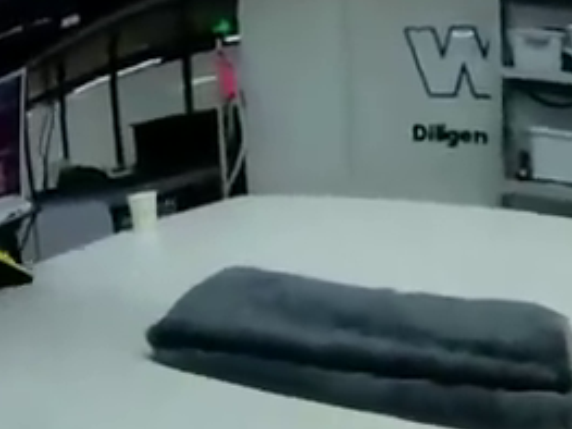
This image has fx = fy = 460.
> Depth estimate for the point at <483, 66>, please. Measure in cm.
250.7
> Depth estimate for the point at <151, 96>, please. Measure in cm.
421.1
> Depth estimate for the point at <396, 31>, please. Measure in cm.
271.5
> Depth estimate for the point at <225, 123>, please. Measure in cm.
304.5
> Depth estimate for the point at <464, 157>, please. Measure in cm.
265.9
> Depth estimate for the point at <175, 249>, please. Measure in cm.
84.0
